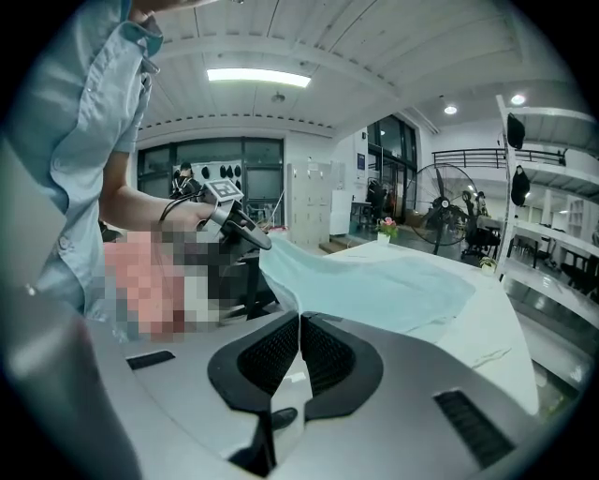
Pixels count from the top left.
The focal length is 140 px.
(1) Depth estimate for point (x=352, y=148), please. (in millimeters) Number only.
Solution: 3257
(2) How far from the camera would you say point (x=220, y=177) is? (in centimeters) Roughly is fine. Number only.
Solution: 278
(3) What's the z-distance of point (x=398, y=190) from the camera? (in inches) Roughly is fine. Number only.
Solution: 173
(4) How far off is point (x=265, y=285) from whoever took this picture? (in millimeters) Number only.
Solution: 823
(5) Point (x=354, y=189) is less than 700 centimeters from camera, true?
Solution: yes
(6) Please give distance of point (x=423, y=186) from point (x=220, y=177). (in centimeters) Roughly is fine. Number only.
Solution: 692
